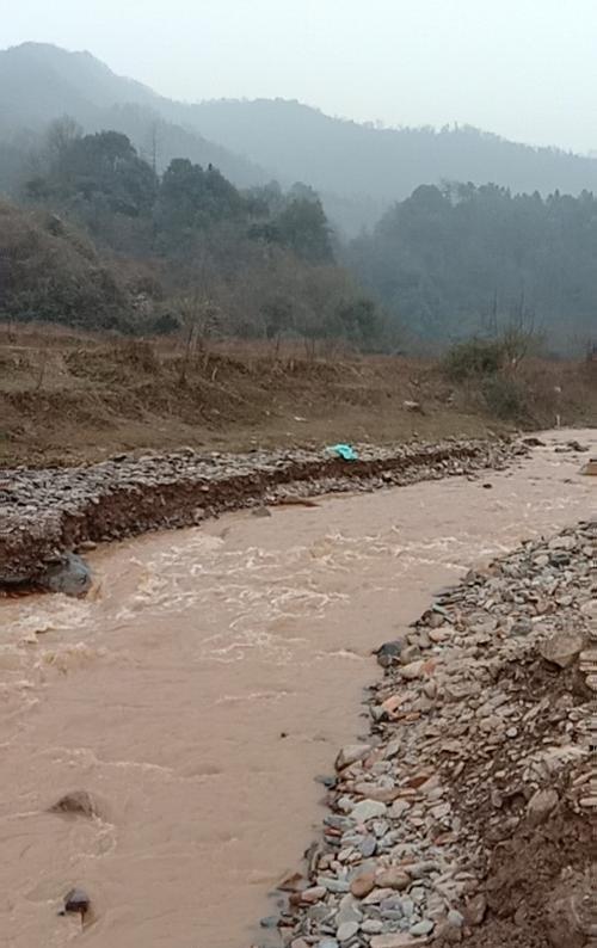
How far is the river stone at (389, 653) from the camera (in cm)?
724.2
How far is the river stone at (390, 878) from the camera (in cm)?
400.4
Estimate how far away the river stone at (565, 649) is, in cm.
535.5
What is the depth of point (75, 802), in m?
4.977
